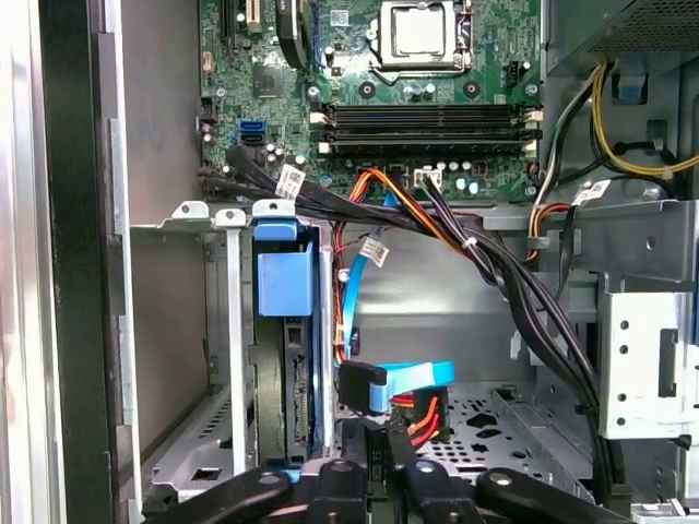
At what distance from the camera does the surface at <375, 61> appear, in m? Leave out the unit.
0.308
At what distance from the camera does the black connector located at <360, 384> appear, in m? Leave out the unit.
0.194
At what distance from the camera does the surface at <283, 245> appear, in m? Leave out the unit.
0.181
At what distance from the camera does the metal drive cage located at <209, 361> appear, in m? Leave out the unit.
0.329
At what distance from the camera does the disk located at <286, 361> appear, in m? Leave out the unit.
0.187
At what distance from the camera does the surface at <63, 98> appear, in m? Leave out the unit.
0.157
How far is the black connector located at <360, 384> located from the metal drive cage located at <209, 361>, in m? Leave out the unit.
0.176
